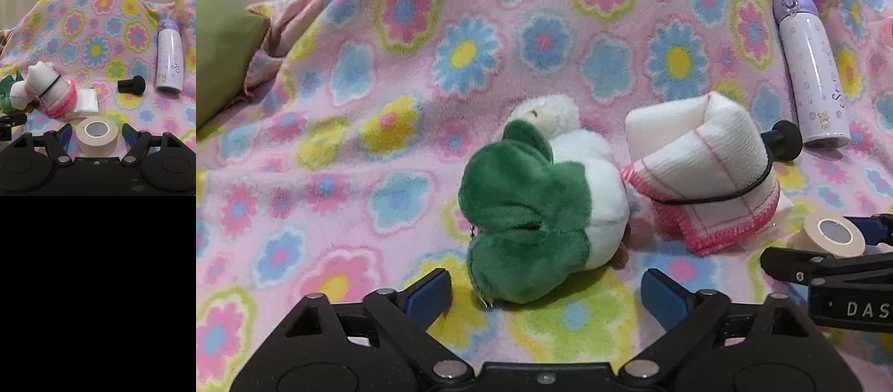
### Between the flowered pink blanket at (94, 48) and the point at (140, 89), which is further from where the shot was taken?
flowered pink blanket at (94, 48)

### Could you tell me how far apart the lilac bottle at (169, 58) and the plush at (12, 96) really are (inches)?
11.9

### Quick one: the plush at (12, 96) nearer the lens than the lilac bottle at (169, 58)? Write 1 for yes and 0 for no.
1

### Compute the depth of the point at (154, 53) in camera coordinates. Answer in inches.
9.2

### Which is more close to camera, the point at (78, 95) or the point at (31, 71)?
point at (31, 71)

### Would you say the point at (25, 48) sits under 20 inches away from the camera? Write 1 for yes and 0 for no.
1

